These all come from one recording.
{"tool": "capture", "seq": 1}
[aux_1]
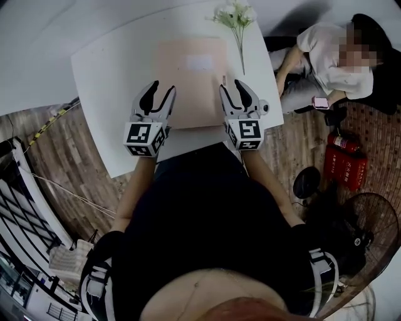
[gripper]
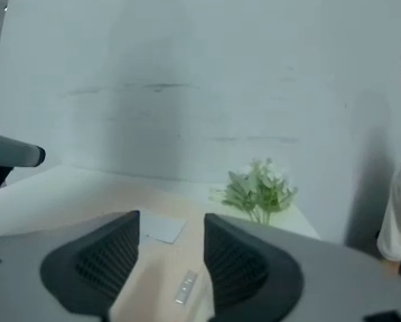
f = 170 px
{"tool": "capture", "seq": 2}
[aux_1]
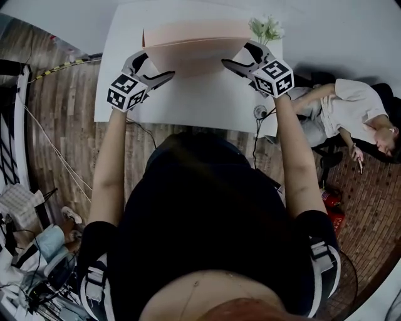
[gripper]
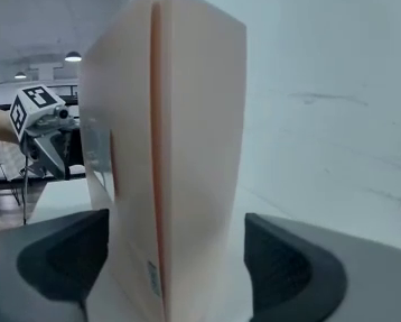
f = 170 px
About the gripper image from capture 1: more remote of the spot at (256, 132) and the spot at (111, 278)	The spot at (256, 132).
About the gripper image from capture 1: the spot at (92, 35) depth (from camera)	39.7 cm.
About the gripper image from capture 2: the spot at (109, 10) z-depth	279.7 cm.
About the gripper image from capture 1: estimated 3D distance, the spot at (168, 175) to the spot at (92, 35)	55.1 cm.
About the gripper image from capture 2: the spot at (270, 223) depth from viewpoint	7.4 cm.
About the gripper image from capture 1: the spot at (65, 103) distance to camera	47.1 cm.
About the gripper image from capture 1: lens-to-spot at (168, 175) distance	52.7 cm.
